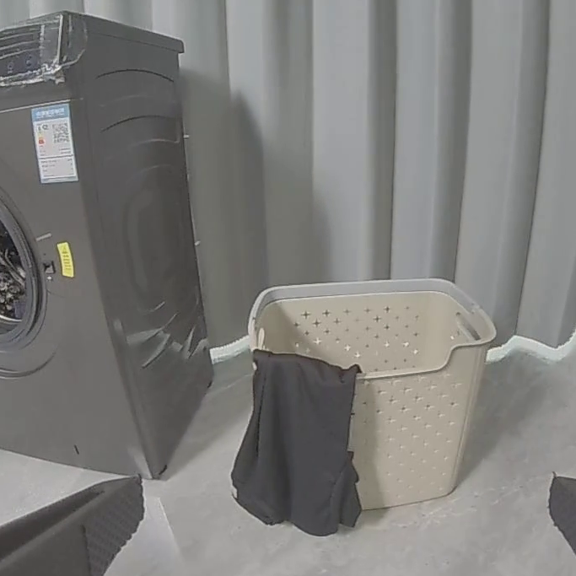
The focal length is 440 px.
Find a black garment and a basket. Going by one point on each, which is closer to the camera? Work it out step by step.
Black garment: pixel (293, 466), depth ≈ 61.6 cm
Basket: pixel (417, 341), depth ≈ 89.1 cm
Compare the depths: 61.6 < 89.1
Closer: black garment
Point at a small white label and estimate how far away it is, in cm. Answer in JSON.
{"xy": [51, 121], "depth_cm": 53.7}
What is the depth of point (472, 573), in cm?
60.3
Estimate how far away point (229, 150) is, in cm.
112.7
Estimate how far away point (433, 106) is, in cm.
100.6
